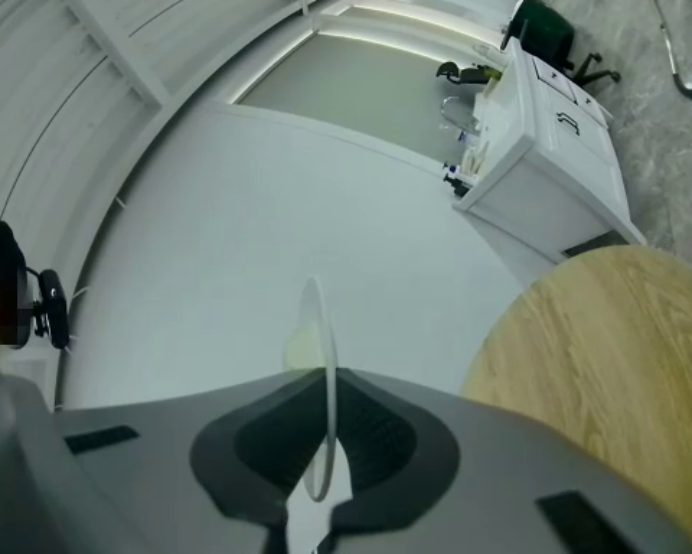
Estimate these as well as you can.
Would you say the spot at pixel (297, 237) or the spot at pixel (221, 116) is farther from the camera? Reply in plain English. The spot at pixel (221, 116) is farther.
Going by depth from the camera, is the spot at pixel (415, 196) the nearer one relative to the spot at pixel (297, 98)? yes
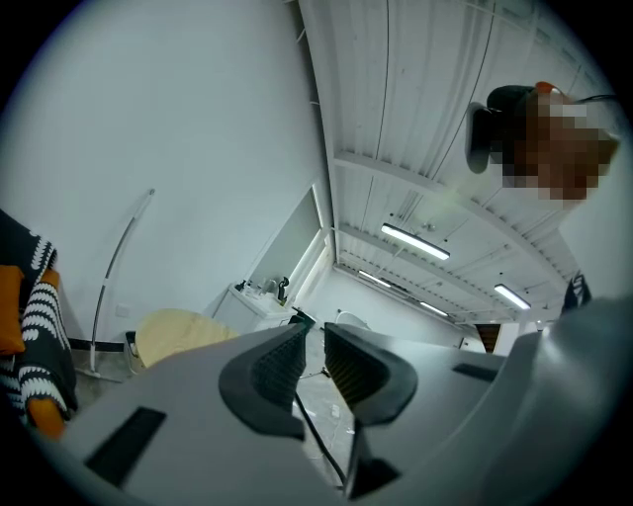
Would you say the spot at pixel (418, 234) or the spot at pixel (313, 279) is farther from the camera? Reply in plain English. The spot at pixel (313, 279) is farther.
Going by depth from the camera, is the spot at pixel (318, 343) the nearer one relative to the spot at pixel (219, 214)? no
